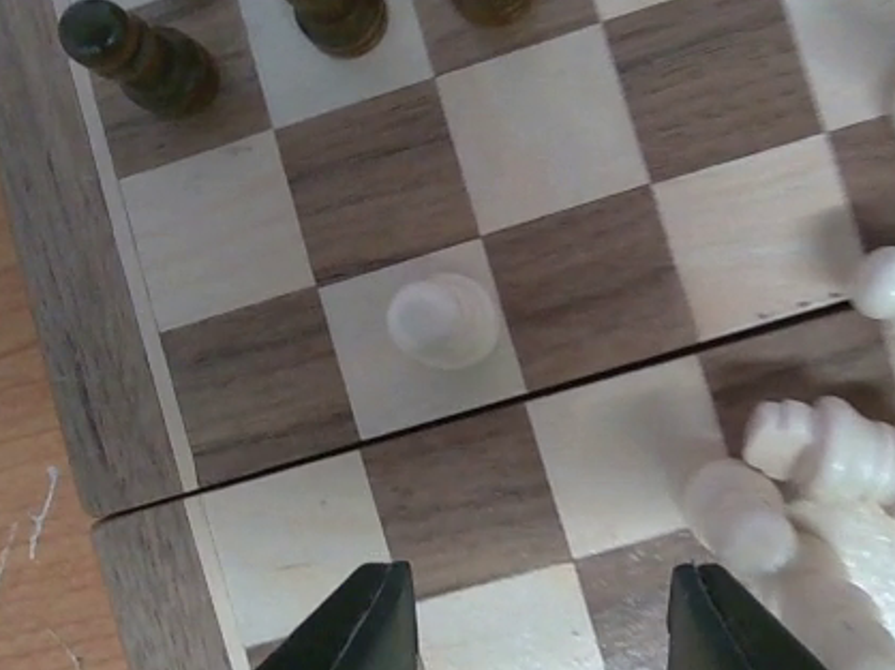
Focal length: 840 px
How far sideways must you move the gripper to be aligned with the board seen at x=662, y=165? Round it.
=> 2 centimeters to the right
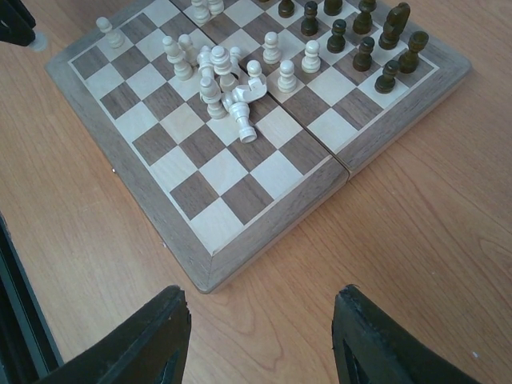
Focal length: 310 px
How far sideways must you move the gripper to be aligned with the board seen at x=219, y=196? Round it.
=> 3 centimeters to the left
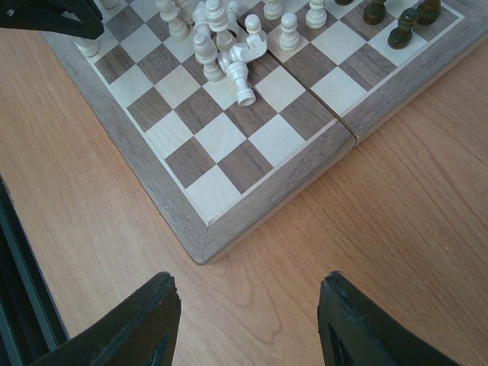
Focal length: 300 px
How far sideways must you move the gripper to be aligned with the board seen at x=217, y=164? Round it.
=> 2 centimeters to the left
